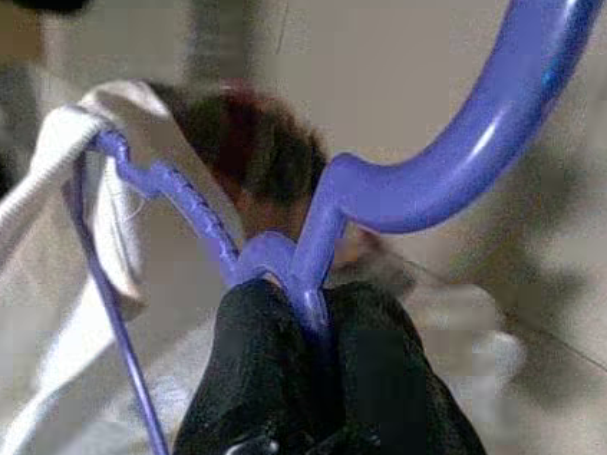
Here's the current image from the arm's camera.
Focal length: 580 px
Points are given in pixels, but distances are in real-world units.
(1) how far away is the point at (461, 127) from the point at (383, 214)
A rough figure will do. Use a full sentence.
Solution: A string stretched from the point at (383, 214) to the point at (461, 127) would measure 13 millimetres.
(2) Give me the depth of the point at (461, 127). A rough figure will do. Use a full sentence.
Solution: The distance from the camera to the point at (461, 127) comes out to 63 millimetres.
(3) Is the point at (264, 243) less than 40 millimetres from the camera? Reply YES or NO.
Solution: NO
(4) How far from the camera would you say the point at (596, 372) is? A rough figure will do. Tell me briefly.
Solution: The point at (596, 372) sits 719 millimetres from the camera.
